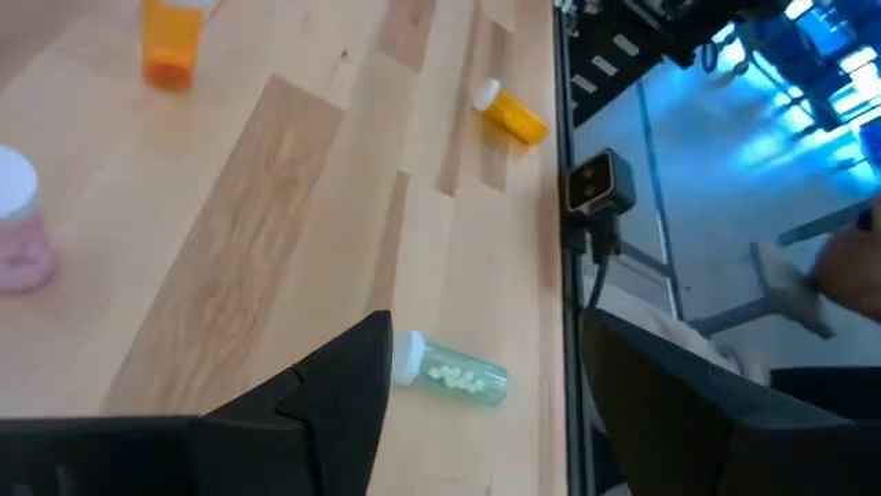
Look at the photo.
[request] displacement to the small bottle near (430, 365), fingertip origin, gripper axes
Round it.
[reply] 2 centimeters to the left, then 7 centimeters down, then 9 centimeters forward.
